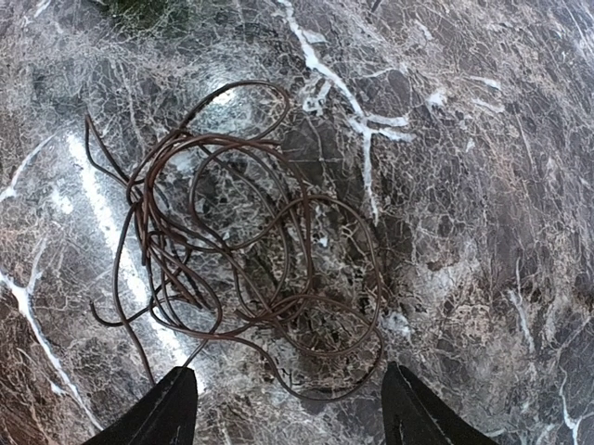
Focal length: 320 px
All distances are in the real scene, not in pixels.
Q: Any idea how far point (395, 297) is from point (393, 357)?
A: 3.1 centimeters
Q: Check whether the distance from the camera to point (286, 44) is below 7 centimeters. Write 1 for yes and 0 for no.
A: 0
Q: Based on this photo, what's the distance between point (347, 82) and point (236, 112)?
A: 5.9 centimeters
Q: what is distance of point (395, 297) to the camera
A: 14.4 centimeters
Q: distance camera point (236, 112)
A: 14.9 centimeters
